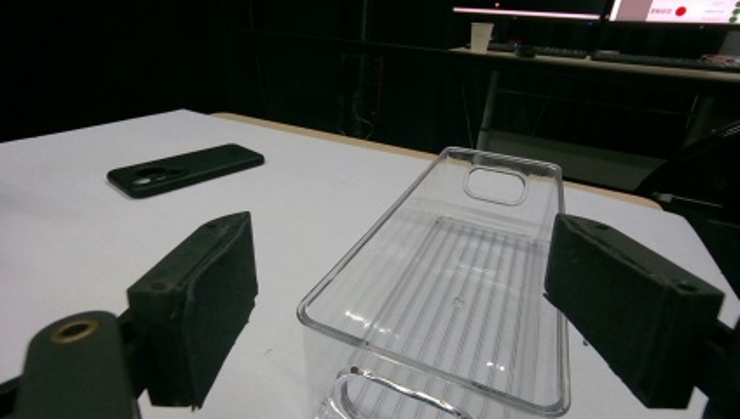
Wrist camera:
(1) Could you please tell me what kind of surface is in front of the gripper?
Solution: A white-topped table
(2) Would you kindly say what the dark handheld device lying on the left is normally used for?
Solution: Making calls and taking photos
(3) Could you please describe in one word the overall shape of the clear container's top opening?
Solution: Rectangular
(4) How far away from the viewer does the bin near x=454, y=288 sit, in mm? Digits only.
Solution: 281
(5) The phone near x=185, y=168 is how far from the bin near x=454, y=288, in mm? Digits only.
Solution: 334
